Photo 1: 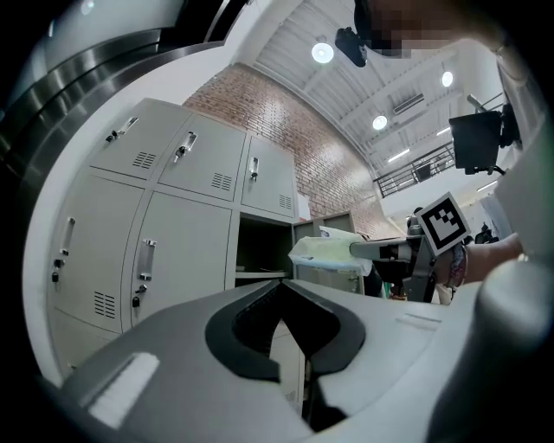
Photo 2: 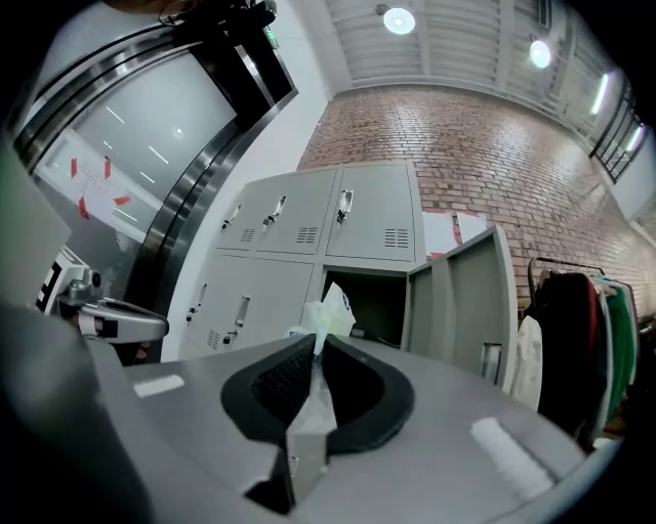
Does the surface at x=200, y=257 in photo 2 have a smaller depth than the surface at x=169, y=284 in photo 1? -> no
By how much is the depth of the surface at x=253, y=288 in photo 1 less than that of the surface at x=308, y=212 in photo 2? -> 0.473 m
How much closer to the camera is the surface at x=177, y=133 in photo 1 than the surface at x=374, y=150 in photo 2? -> 0.801 m
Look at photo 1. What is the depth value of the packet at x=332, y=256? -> 0.236 m
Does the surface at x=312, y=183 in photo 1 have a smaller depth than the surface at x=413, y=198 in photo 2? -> no
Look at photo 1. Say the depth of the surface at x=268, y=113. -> 1.514 m
